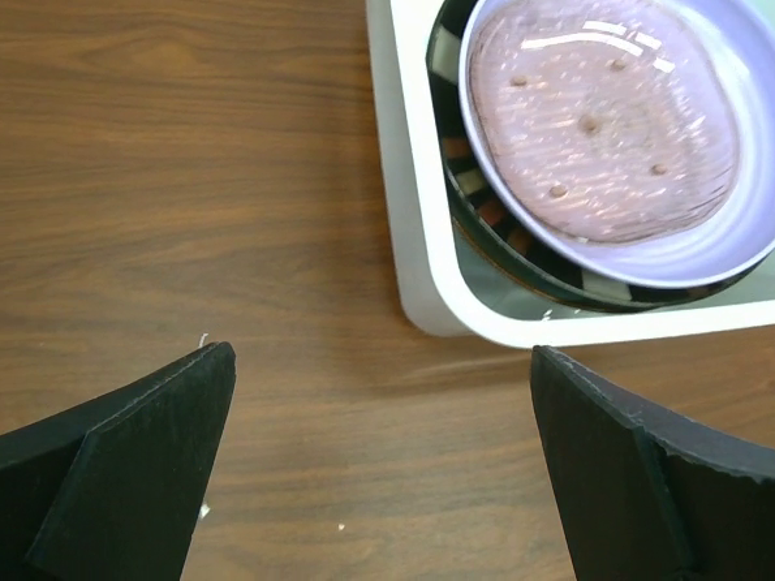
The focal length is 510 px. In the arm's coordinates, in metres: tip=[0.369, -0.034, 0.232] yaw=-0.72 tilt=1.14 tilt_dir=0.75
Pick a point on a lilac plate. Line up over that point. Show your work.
Lilac plate: pixel (758, 78)
Where the gripper would land: (323, 395)
Error right in the picture ≈ 0.225 m
Error up in the picture ≈ 0.169 m
Picture right, in the arm's axes = (cos(yaw), sin(yaw)) = (cos(-0.72), sin(-0.72)) = (0.752, -0.659)
Picture up, in the arm's axes = (-sin(yaw), cos(yaw)) = (0.659, 0.752)
Move = error right * picture right + error up * picture up = 0.225 * (0.752, -0.659) + 0.169 * (0.659, 0.752) = (0.281, -0.021) m
Goal = tip + move = (0.369, -0.034) + (0.281, -0.021) = (0.650, -0.055) m
Distance to move = sqrt(0.281^2 + (-0.021)^2) = 0.282 m
Lined up already (within 0.02 m)? 0.282 >= 0.02, so no
